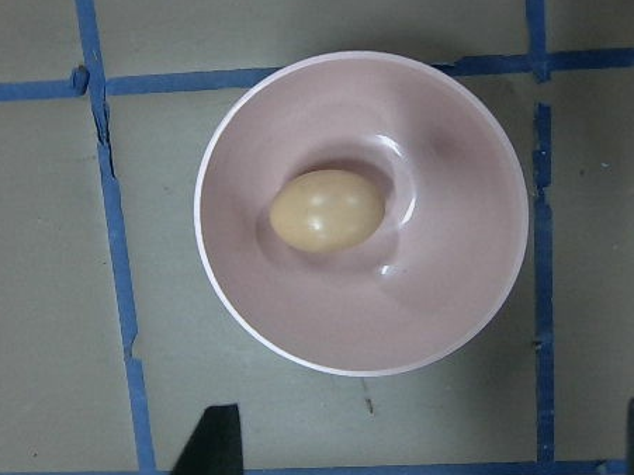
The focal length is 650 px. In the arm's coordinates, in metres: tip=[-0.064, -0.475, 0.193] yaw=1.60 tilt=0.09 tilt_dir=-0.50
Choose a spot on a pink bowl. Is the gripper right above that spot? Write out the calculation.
Pink bowl: pixel (385, 305)
Going straight down, the gripper lands at: (418, 232)
Gap right in the image ~ -0.016 m
Gap up in the image ~ -0.035 m
Image right, in the arm's axes = (cos(yaw), sin(yaw)) = (cos(1.60), sin(1.60)) = (-0.029, 1.000)
Image up, in the arm's axes = (-sin(yaw), cos(yaw)) = (-1.000, -0.029)
Move = gap right * image right + gap up * image up = -0.016 * (-0.029, 1.000) + (-0.035) * (-1.000, -0.029) = (0.035, -0.015) m
Target = tip + move = (-0.064, -0.475) + (0.035, -0.015) = (-0.029, -0.490) m
Distance to move = sqrt(0.035**2 + (-0.015)**2) = 0.038 m
Lined up (within 0.02 m)? 0.038 >= 0.02, so no
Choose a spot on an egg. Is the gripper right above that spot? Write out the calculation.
Egg: pixel (326, 210)
Going straight down, the gripper lands at: (418, 232)
Gap right in the image ~ -0.046 m
Gap up in the image ~ 0.017 m
Image right, in the arm's axes = (cos(yaw), sin(yaw)) = (cos(1.60), sin(1.60)) = (-0.029, 1.000)
Image up, in the arm's axes = (-sin(yaw), cos(yaw)) = (-1.000, -0.029)
Move = gap right * image right + gap up * image up = -0.046 * (-0.029, 1.000) + 0.017 * (-1.000, -0.029) = (-0.016, -0.046) m
Target = tip + move = (-0.064, -0.475) + (-0.016, -0.046) = (-0.080, -0.521) m
Distance to move = sqrt((-0.016)**2 + (-0.046)**2) = 0.049 m
Lined up (within 0.02 m)? 0.049 >= 0.02, so no
